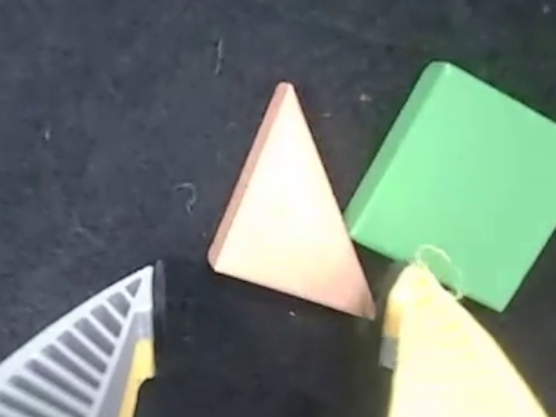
I want to know how far the peach triangle near (287,212) is from the camera.

125 millimeters

How far is the point at (130,342) from where the picture was taken?

108 millimeters

Could you tell me how far apart the point at (130,342) and the peach triangle near (287,212) really are?

38 millimeters

what is distance of the point at (528,154) to the camera

128 millimeters

So how far is the point at (547,247) from the point at (36,281)?

101 millimeters

Estimate the distance that separates the point at (528,154) and the point at (107,150).

78 millimeters

Guess how far the point at (107,150) is from the lens.

122 millimeters

